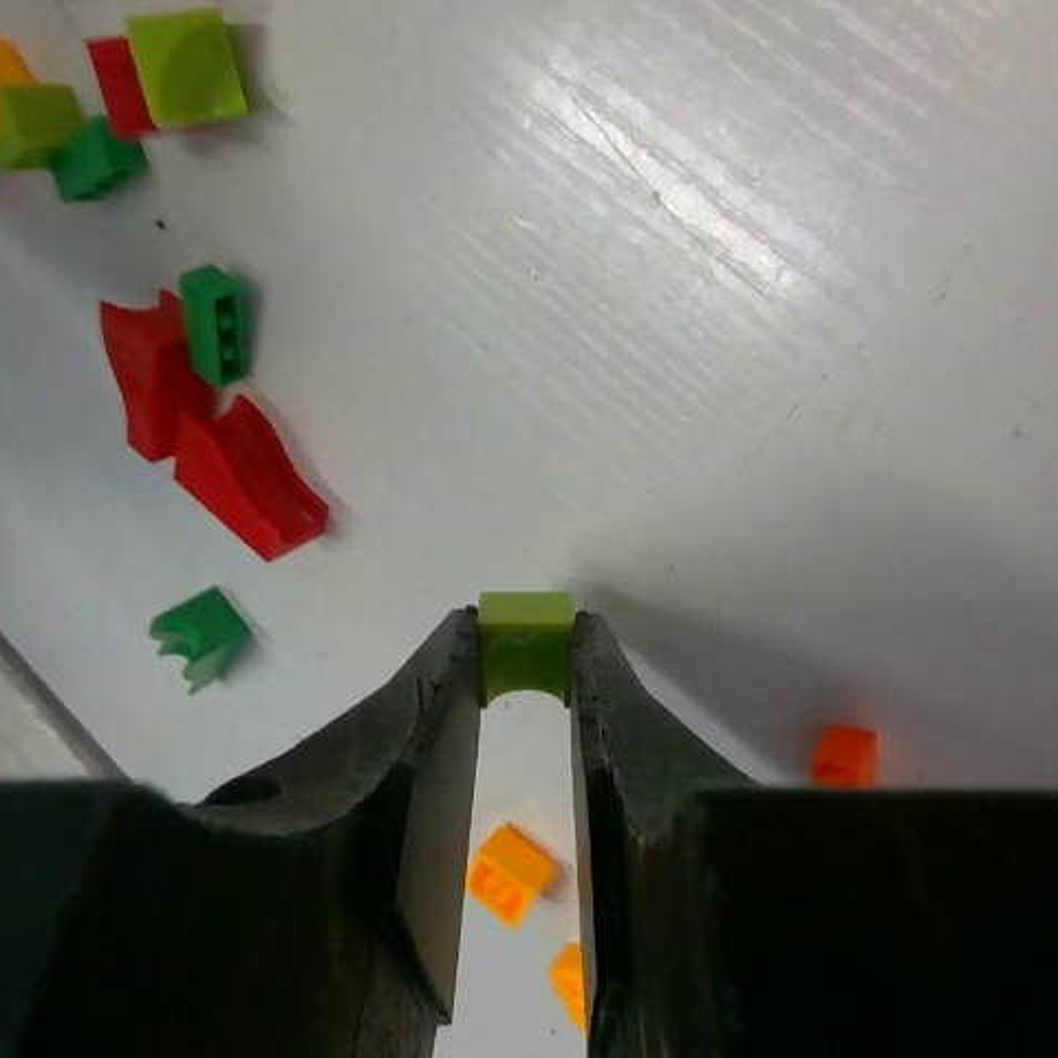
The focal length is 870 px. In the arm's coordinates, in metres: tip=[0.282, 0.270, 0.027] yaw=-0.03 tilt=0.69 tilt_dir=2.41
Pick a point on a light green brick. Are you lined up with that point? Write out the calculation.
Light green brick: pixel (523, 640)
Where the gripper would land if it went straight down: (526, 631)
Offset right in the picture ≈ 0.004 m
Offset up in the picture ≈ 0.003 m
Picture right, in the arm's axes = (cos(yaw), sin(yaw)) = (cos(-0.03), sin(-0.03)) = (1.000, -0.030)
Picture up, in the arm's axes = (-sin(yaw), cos(yaw)) = (0.030, 1.000)
Move = offset right · picture right + offset up · picture up = 0.004 · (1.000, -0.030) + 0.003 · (0.030, 1.000) = (0.004, 0.003) m
New position = tip + move = (0.282, 0.270) + (0.004, 0.003) = (0.286, 0.273) m
Distance to move = √(0.004² + 0.003²) = 0.005 m
Lined up (within 0.02 m)? 0.005 < 0.02, so yes
